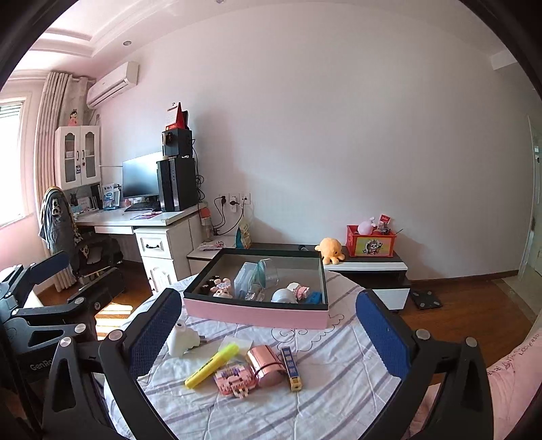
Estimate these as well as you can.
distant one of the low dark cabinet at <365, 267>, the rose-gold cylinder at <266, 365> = low dark cabinet
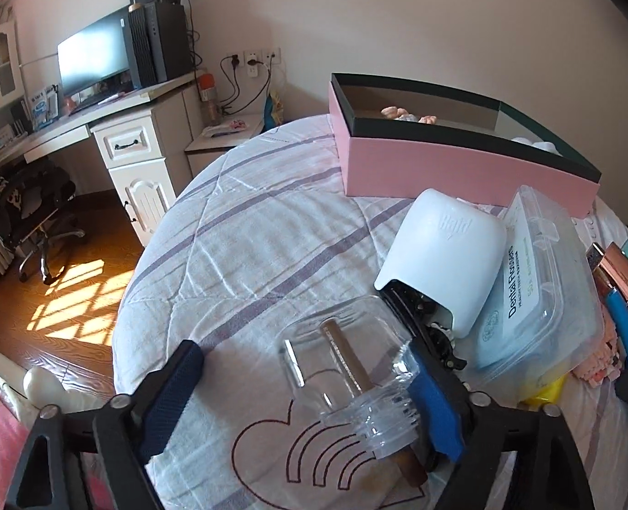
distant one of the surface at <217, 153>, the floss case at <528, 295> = surface at <217, 153>
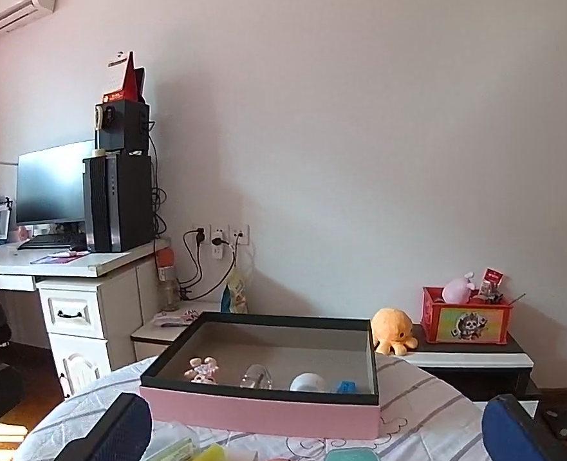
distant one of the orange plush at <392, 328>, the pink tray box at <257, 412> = orange plush
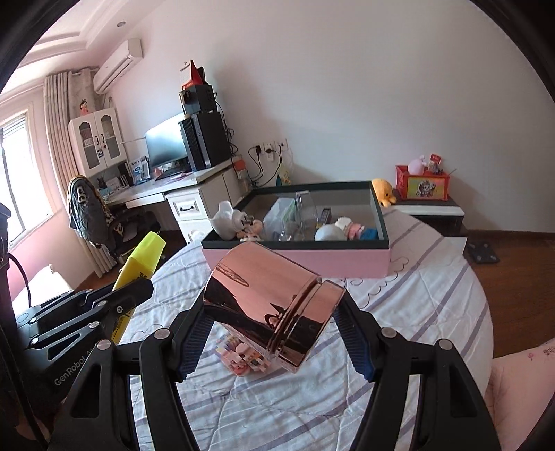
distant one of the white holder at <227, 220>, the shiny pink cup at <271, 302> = white holder
